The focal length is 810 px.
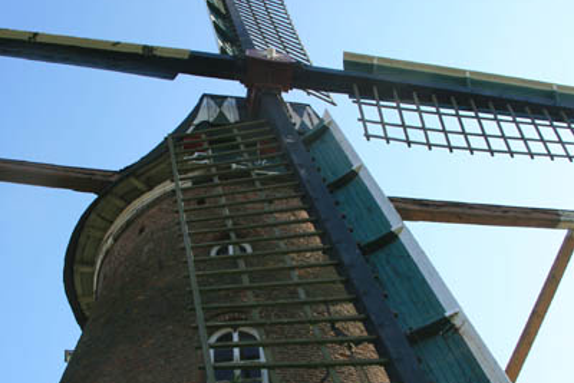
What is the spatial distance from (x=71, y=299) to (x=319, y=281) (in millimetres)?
5827

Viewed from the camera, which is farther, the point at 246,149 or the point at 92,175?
the point at 92,175

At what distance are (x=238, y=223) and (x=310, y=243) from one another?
90 cm

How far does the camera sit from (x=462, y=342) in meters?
4.31

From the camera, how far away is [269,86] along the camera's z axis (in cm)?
859

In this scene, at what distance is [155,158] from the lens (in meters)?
8.55

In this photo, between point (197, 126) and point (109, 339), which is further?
point (197, 126)

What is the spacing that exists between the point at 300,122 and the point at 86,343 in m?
3.09

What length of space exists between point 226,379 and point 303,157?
1.87 meters

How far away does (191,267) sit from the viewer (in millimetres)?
5089

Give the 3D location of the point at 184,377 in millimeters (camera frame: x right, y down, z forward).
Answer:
(-766, 1390, 5996)

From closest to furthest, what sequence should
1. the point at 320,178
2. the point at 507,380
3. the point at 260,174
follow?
1. the point at 507,380
2. the point at 320,178
3. the point at 260,174

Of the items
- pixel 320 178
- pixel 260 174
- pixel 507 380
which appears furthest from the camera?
pixel 260 174

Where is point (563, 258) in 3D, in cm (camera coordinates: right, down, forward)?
(296, 72, 875)

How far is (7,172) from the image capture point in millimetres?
8409

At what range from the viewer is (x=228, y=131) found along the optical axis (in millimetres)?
8261

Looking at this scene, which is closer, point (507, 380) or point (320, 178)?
point (507, 380)

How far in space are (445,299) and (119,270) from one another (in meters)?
4.48

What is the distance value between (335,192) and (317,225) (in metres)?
0.51

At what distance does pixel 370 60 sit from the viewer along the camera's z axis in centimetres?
821

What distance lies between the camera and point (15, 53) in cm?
841

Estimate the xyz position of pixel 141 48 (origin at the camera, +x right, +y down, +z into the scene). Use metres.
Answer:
(-1.49, -1.47, 8.41)

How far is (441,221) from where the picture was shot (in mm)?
9042
